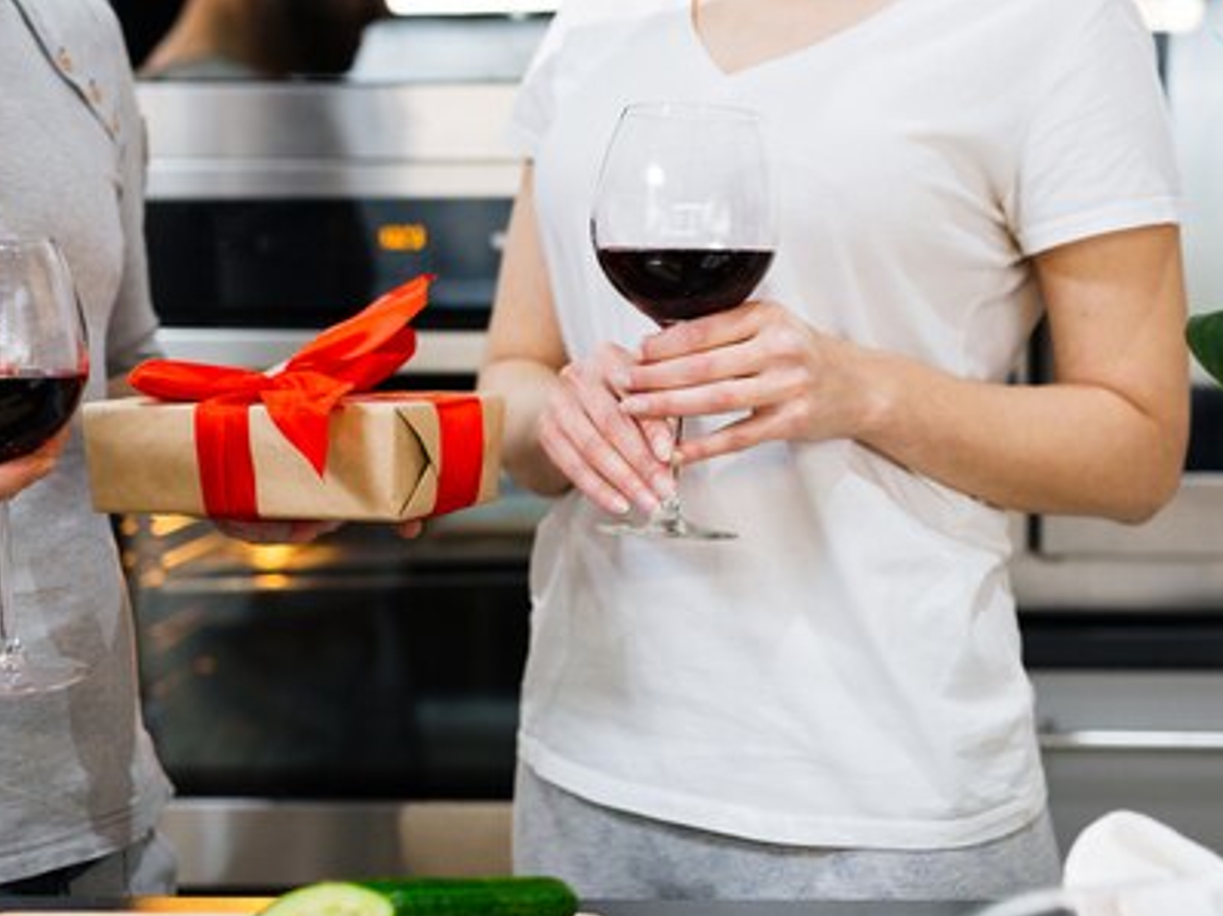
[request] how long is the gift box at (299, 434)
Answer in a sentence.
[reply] In real life, the gift box at (299, 434) is about 0.7 ft long.
